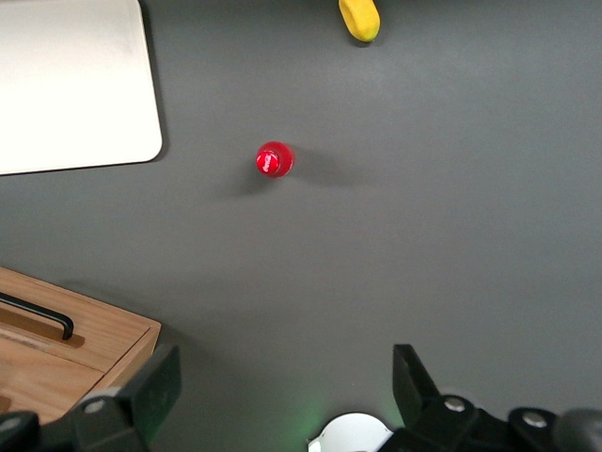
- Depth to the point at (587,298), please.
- 0.636 m
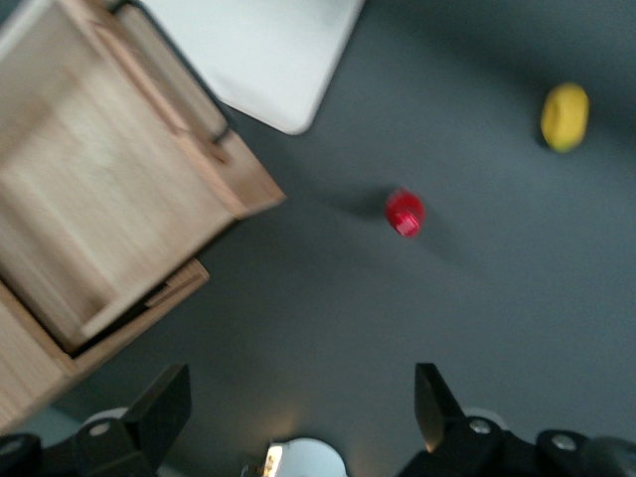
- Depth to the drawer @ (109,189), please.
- 0.431 m
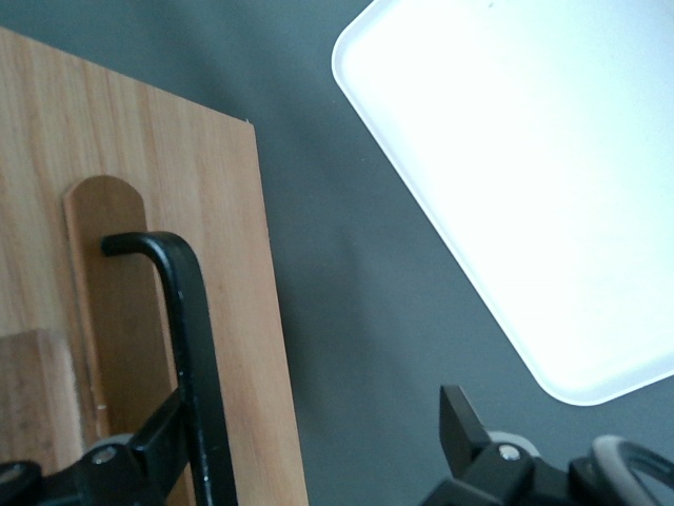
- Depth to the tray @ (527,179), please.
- 0.315 m
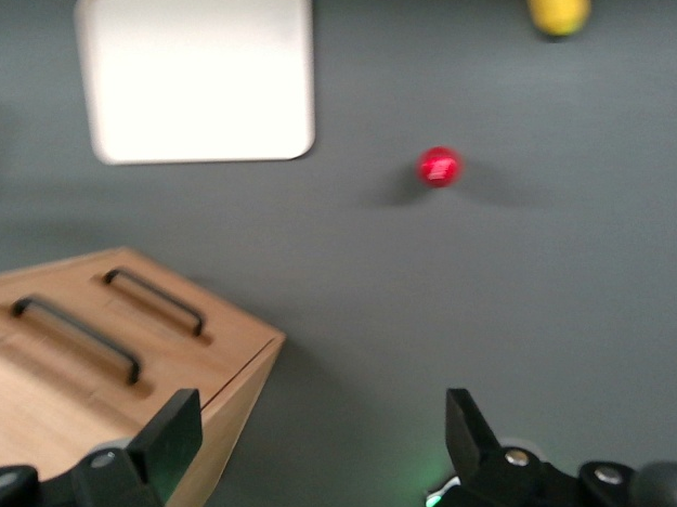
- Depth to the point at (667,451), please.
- 0.619 m
